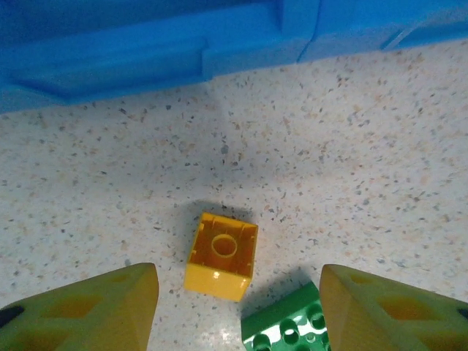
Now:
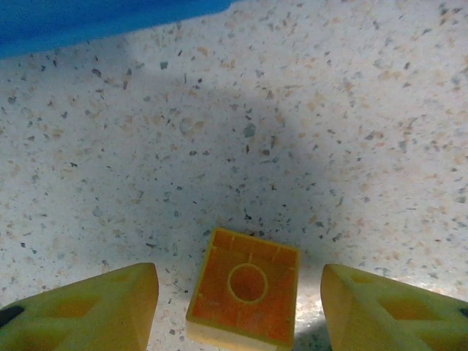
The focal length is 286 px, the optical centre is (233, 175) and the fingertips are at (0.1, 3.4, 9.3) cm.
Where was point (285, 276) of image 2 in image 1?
[248, 242]
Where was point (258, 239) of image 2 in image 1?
[231, 221]
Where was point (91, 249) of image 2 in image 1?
[113, 232]
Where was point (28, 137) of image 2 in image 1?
[71, 153]
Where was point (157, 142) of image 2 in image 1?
[163, 157]
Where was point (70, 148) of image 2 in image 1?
[102, 161]
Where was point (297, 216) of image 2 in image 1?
[257, 205]
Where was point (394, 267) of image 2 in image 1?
[320, 238]
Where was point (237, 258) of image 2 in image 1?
[217, 232]
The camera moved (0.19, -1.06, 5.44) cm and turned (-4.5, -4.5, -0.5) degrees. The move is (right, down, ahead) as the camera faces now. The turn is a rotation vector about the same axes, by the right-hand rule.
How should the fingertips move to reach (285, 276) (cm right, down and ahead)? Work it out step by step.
Match in image 1: (248, 242)
Lens distortion: small
Corrected for the turn = (248, 242) rotated by (4.5, 4.5, 0.5) degrees = (270, 219)
Disparity in y = 219 − 276 = -57 px
Pixels from centre = 219 − 175 = 44 px
Depth = (focal length × move down − pixels from centre × move ahead) / disparity = (286 × (-1.06) − 44 × 5.44) / (-57) = (-303.16 − 239.36) / (-57) = -542.52 / (-57) = 9.5 cm
Right of the camera = (x − centre x) × depth / focal length = (285 − 233) × 9.5 / 286 = 1.7 cm
Down from the camera = (y − centre y) × depth / focal length = (276 − 175) × 9.5 / 286 = 3.4 cm
From the fingertips = (right, down, depth) − fingertips = (1.7, 3.4, 9.5) − (0.1, 3.4, 9.3) = (1.6, 0.0, 0.2) cm
Between the fingers? yes
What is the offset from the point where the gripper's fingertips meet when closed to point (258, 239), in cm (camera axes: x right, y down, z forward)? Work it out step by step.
Match in image 1: (231, 221)
Lens distortion: small
Corrected for the turn = (231, 221) rotated by (4.5, 4.5, 0.5) degrees = (253, 198)
Disparity in y = 198 − 239 = -41 px
Pixels from centre = 198 − 175 = 23 px
Depth = (focal length × move down − pixels from centre × move ahead) / disparity = (286 × (-1.06) − 23 × 5.44) / (-41) = (-303.16 − 125.12) / (-41) = -428.28 / (-41) = 10.4 cm
Right of the camera = (x − centre x) × depth / focal length = (258 − 233) × 10.4 / 286 = 0.9 cm
Down from the camera = (y − centre y) × depth / focal length = (239 − 175) × 10.4 / 286 = 2.3 cm
From the fingertips = (right, down, depth) − fingertips = (0.9, 2.3, 10.4) − (0.1, 3.4, 9.3) = (0.8, -1.1, 1.1) cm
Between the fingers? maybe
